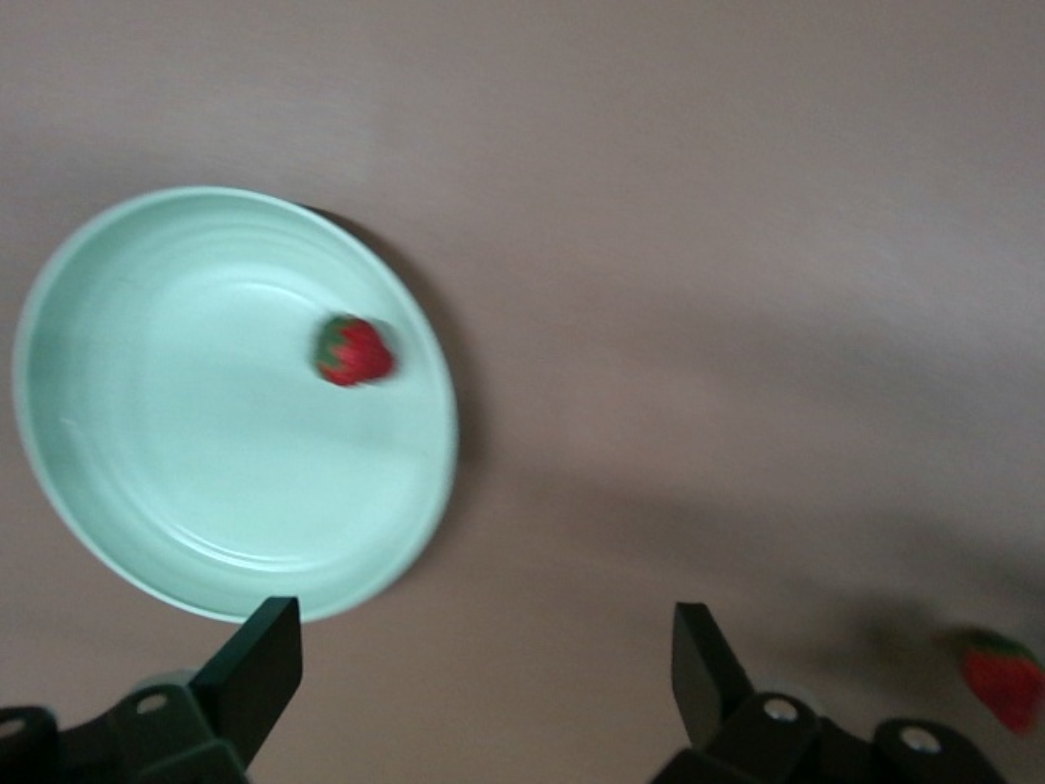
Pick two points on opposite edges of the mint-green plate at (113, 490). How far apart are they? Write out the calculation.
Actual span ≈ 19.9 cm
Edges: (15, 405), (454, 405)
Span in pixels = 454 - 15 = 439 px
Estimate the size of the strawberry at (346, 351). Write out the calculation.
Actual span ≈ 3.0 cm
Edges: (317, 351), (391, 351)
Span in pixels = 391 - 317 = 74 px
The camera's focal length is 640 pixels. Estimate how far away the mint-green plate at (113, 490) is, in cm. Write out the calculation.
Distance from the camera = focal length × actual span / span in pixels = 640 × 19.9 / 439 = 29.0 cm
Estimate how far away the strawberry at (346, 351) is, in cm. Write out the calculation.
Distance from the camera = focal length × actual span / span in pixels = 640 × 3.0 / 74 = 25.9 cm
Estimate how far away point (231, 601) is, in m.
0.30
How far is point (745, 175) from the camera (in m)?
0.26
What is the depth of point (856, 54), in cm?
25.1
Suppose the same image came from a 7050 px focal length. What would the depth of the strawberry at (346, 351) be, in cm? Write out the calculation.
Distance from the camera = focal length × actual span / span in pixels = 7050 × 3.0 / 74 = 285.8 cm
